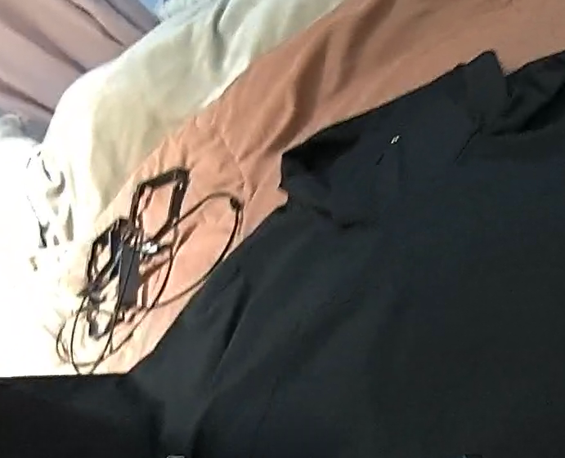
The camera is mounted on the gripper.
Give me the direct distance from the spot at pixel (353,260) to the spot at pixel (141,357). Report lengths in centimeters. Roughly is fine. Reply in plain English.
33 centimetres or so.
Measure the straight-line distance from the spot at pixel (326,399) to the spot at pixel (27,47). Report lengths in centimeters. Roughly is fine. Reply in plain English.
I'd say 147 centimetres.
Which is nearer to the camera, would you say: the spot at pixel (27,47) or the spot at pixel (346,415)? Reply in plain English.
It's the spot at pixel (346,415).
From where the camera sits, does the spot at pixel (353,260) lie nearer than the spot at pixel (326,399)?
no
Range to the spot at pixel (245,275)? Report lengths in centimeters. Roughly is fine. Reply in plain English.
It's 47 centimetres away.
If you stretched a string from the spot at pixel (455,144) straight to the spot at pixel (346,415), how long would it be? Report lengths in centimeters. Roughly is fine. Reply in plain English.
About 22 centimetres, straight-line.
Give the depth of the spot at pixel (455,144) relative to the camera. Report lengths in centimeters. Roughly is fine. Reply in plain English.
Approximately 37 centimetres.
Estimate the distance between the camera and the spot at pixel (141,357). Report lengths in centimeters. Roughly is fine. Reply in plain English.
It's roughly 58 centimetres from the lens.
